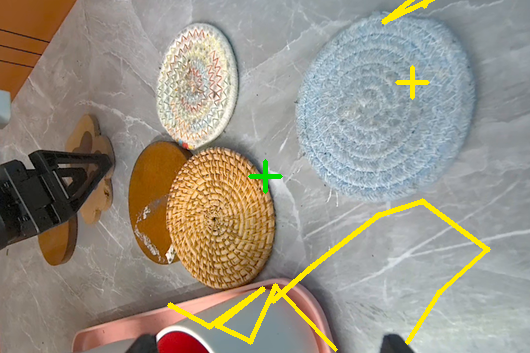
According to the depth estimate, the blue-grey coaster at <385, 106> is 8 inches from the camera.
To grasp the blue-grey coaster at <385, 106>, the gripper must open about 4 inches.
